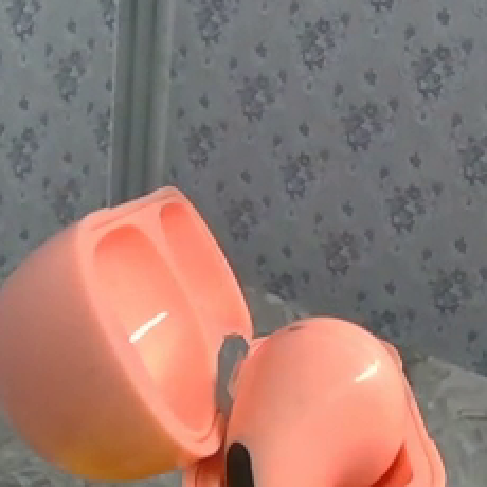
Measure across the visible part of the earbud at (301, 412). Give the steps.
Physical span: about 1.5 cm
Edge pixels: (231, 412), (405, 412)
Apparent span = 405 - 231 = 174 px
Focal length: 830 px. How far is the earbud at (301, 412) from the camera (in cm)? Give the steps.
Distance = focal length * physical span / apparent span = 830 * 1.5 / 174 = 7.2 cm
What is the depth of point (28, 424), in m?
0.065
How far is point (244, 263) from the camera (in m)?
0.885
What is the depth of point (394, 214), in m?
0.781
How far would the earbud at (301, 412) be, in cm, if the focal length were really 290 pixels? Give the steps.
Distance = focal length * physical span / apparent span = 290 * 1.5 / 174 = 2.5 cm
